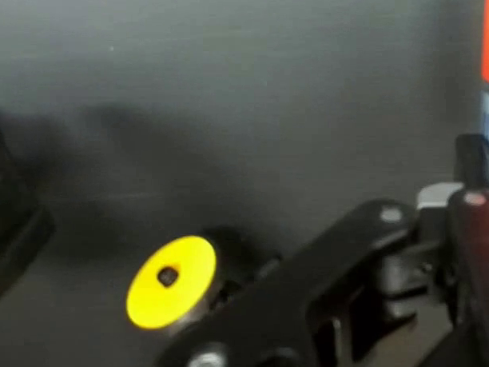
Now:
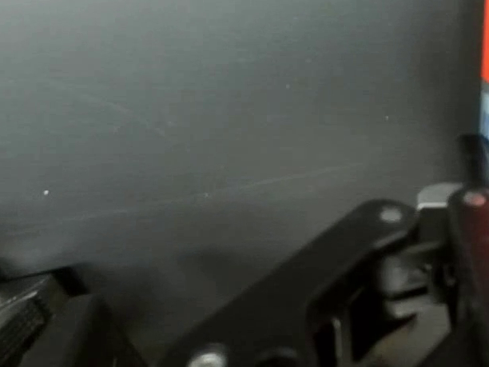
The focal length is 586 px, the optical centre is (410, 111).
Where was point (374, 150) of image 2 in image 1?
[271, 16]
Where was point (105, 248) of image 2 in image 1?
[10, 93]
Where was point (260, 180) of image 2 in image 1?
[162, 36]
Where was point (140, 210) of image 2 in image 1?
[46, 56]
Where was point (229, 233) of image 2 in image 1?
[131, 88]
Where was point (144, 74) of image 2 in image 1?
out of view
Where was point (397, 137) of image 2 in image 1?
[293, 5]
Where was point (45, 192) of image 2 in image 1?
out of view
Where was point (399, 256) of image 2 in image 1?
on the gripper
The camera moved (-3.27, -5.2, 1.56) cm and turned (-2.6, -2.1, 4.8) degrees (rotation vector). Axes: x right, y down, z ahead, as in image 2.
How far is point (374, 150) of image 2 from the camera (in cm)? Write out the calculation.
In image 1: (271, 16)
Lens distortion: small
Corrected for the turn = (271, 16) rotated by (2.6, 2.1, -4.8) degrees = (284, 1)
Parallax in y = 1 − 150 = -149 px
Pixels from centre = 1 − 111 = -110 px
Depth = (focal length × move down − pixels from centre × move ahead) / parallax = (586 × (-5.2) − (-110) × 1.56) / (-149) = (-3047.2 − (-171.6)) / (-149) = -2875.6 / (-149) = 19.3 cm
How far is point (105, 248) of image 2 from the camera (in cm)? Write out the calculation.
In image 1: (10, 93)
Lens distortion: small
Corrected for the turn = (10, 93) rotated by (2.6, 2.1, -4.8) degrees = (39, 99)
Parallax in y = 99 − 248 = -149 px
Pixels from centre = 99 − 111 = -12 px
Depth = (focal length × move down − pixels from centre × move ahead) / parallax = (586 × (-5.2) − (-12) × 1.56) / (-149) = (-3047.2 − (-18.72)) / (-149) = -3028.48 / (-149) = 20.3 cm
